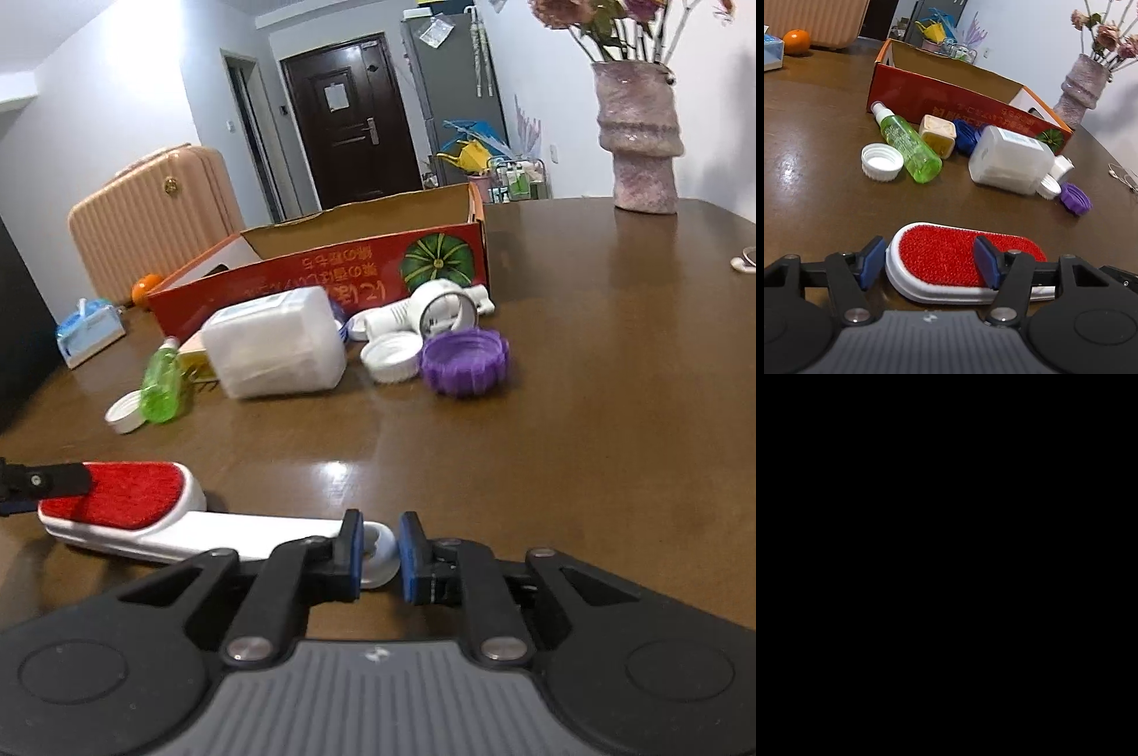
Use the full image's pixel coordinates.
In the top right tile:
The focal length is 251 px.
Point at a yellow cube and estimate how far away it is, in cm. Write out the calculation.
Location: (938, 131)
Edge pixels: (918, 131), (954, 143)
Size in the image = √((954 - 918)² + (143 - 131)²) = 38 px
Physical size ≈ 4.3 cm
Depth = focal length × physical size / size in the image = 251 × 4.3 / 38 = 28.4 cm
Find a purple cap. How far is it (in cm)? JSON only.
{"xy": [1075, 198], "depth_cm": 30.4}
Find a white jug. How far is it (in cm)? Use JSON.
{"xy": [1010, 161], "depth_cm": 26.2}
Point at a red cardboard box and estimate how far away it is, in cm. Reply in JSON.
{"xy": [966, 94], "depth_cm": 31.5}
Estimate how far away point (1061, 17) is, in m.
1.036
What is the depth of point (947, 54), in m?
2.048
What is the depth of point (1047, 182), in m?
0.317
